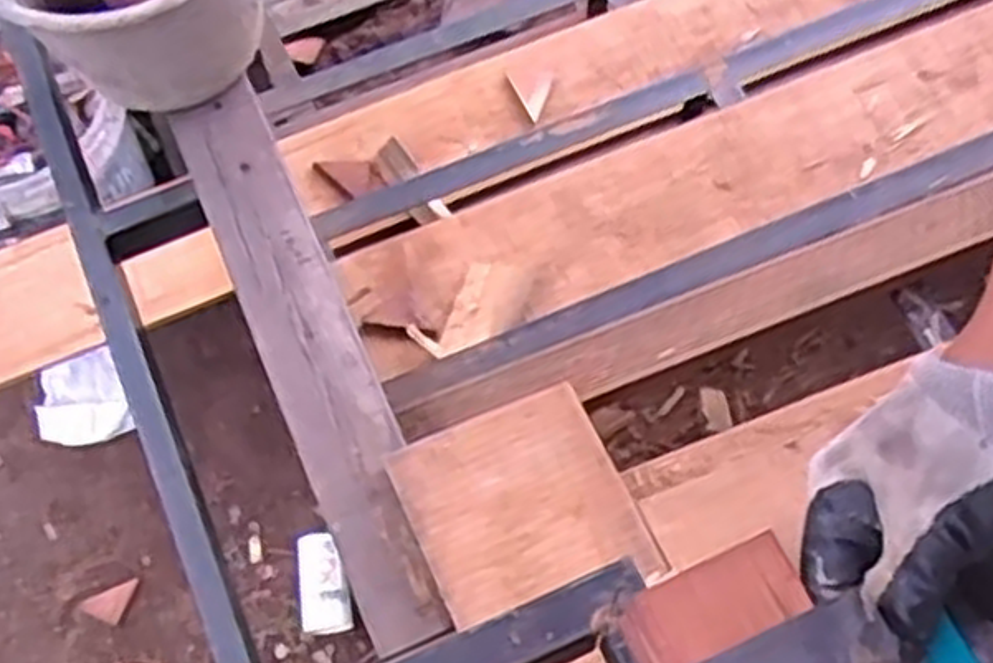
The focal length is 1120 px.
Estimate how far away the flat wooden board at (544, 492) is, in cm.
95.9
